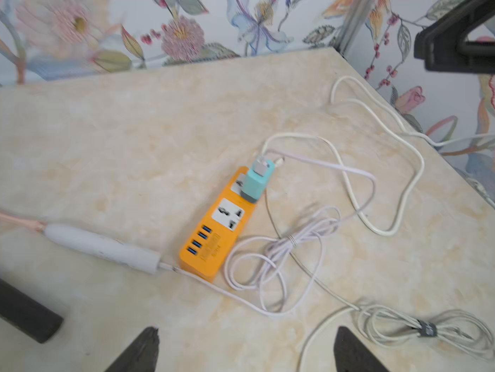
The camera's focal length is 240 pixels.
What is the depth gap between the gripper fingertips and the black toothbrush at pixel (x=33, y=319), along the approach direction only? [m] 0.10 metres
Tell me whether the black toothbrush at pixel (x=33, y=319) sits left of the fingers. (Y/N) Y
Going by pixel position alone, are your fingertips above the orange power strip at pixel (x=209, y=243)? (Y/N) N
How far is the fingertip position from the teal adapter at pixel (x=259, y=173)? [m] 0.21 metres
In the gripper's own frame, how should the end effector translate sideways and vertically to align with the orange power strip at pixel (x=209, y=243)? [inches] 2 inches left and 3 inches down
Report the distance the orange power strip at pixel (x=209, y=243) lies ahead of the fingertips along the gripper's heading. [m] 0.17 metres
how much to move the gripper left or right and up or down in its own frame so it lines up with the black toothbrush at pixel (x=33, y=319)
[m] 0.20 metres left and 0.10 metres down
